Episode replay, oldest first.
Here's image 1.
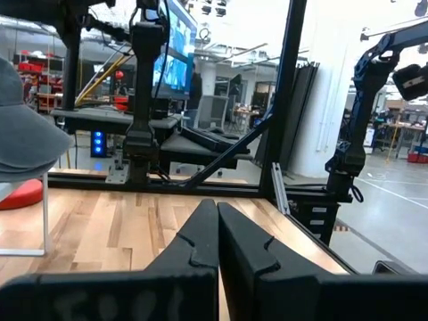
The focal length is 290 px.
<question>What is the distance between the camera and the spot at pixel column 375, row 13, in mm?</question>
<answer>The camera depth at the spot at pixel column 375, row 13 is 4275 millimetres.</answer>
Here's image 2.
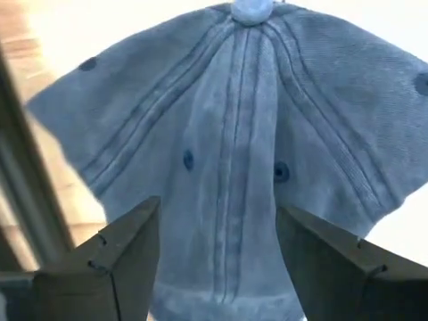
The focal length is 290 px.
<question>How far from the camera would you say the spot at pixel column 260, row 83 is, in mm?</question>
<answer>The image puts the spot at pixel column 260, row 83 at a depth of 132 millimetres.</answer>
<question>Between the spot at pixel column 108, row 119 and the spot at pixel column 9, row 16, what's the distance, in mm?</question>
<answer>The spot at pixel column 108, row 119 and the spot at pixel column 9, row 16 are 92 millimetres apart.</answer>
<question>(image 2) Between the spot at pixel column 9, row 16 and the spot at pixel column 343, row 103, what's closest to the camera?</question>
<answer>Comparing the spot at pixel column 9, row 16 and the spot at pixel column 343, row 103, the smaller distance from the camera belongs to the spot at pixel column 343, row 103.</answer>
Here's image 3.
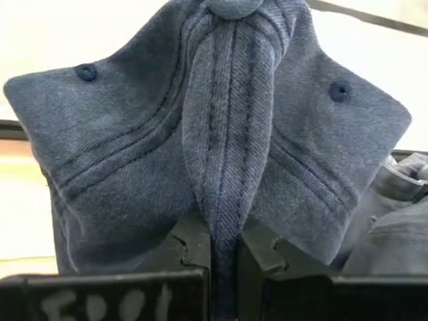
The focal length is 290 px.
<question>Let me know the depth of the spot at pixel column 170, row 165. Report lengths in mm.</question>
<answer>Measured from the camera, the spot at pixel column 170, row 165 is 107 millimetres away.</answer>
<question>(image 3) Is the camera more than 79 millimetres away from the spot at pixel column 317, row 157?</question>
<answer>yep</answer>
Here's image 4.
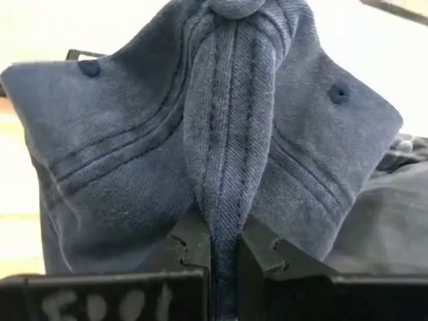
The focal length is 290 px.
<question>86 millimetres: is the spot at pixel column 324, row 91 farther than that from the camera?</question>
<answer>yep</answer>
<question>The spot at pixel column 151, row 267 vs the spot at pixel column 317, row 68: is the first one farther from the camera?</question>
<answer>nope</answer>
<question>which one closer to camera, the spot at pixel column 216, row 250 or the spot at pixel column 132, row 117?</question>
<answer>Comparing the spot at pixel column 216, row 250 with the spot at pixel column 132, row 117, the nearer to the camera is the spot at pixel column 216, row 250.</answer>
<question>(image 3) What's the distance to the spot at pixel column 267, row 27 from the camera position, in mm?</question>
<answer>The range from the camera to the spot at pixel column 267, row 27 is 95 millimetres.</answer>
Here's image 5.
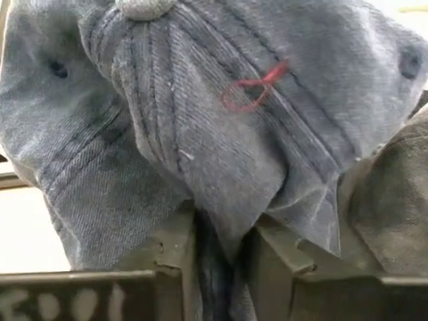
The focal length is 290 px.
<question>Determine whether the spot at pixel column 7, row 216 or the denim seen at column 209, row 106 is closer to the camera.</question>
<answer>Measured from the camera, the closer of the spot at pixel column 7, row 216 and the denim seen at column 209, row 106 is the denim seen at column 209, row 106.</answer>
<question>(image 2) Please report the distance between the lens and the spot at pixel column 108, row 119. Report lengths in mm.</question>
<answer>The distance between the lens and the spot at pixel column 108, row 119 is 140 millimetres.</answer>
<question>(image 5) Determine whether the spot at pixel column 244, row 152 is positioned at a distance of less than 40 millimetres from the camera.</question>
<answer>nope</answer>
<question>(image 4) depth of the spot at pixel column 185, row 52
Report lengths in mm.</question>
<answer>From the look of it, the spot at pixel column 185, row 52 is 104 millimetres from the camera.</answer>
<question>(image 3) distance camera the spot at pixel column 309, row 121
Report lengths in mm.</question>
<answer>The image puts the spot at pixel column 309, row 121 at a depth of 116 millimetres.</answer>
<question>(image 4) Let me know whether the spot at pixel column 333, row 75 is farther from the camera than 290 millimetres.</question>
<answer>nope</answer>
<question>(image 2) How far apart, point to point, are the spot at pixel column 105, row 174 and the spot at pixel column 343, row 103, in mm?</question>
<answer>As the crow flies, the spot at pixel column 105, row 174 to the spot at pixel column 343, row 103 is 118 millimetres.</answer>
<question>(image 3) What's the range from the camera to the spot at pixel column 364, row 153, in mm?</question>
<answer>The spot at pixel column 364, row 153 is at a depth of 116 millimetres.</answer>
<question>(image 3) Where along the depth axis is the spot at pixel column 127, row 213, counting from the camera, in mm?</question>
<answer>The spot at pixel column 127, row 213 is at a depth of 102 millimetres.</answer>
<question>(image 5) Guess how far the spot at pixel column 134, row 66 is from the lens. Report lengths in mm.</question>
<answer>From the lens, the spot at pixel column 134, row 66 is about 81 millimetres away.</answer>
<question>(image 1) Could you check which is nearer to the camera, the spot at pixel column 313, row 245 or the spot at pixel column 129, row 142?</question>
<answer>Looking at the spot at pixel column 313, row 245 and the spot at pixel column 129, row 142, the camera sits closer to the spot at pixel column 313, row 245.</answer>
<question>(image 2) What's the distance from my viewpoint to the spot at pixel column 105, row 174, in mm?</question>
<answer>The z-distance from the camera to the spot at pixel column 105, row 174 is 142 millimetres.</answer>
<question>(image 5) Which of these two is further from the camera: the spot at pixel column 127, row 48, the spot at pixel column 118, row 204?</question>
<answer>Between the spot at pixel column 127, row 48 and the spot at pixel column 118, row 204, the greater distance from the camera belongs to the spot at pixel column 118, row 204.</answer>
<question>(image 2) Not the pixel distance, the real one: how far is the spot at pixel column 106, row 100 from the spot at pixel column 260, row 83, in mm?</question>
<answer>The vector from the spot at pixel column 106, row 100 to the spot at pixel column 260, row 83 has a length of 75 millimetres.</answer>
